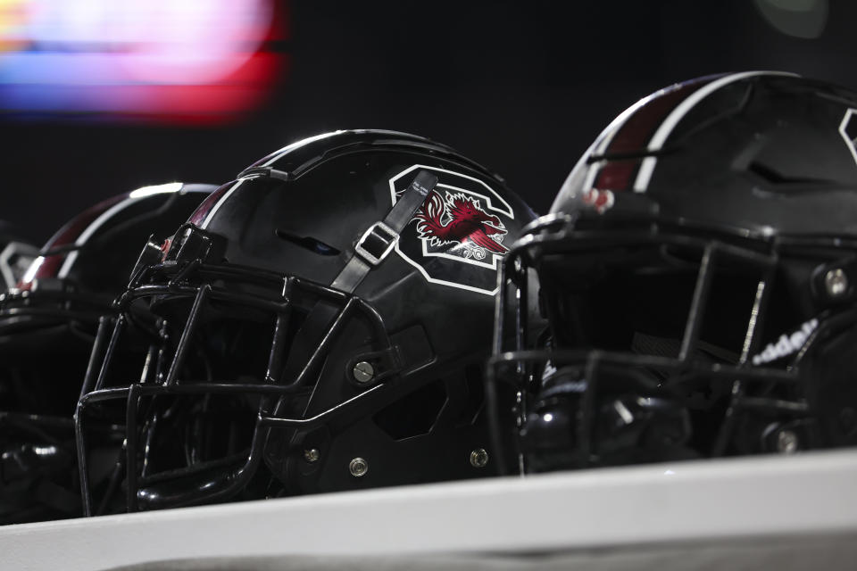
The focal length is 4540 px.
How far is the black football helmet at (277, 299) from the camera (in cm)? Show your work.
Endpoints: (99, 324), (492, 321)
True span ≈ 25.5 cm
Span in pixels = √((492 - 99)² + (324 - 321)²) = 393 px
Depth = focal length × true span / span in pixels = 4540 × 25.5 / 393 = 294.6 cm
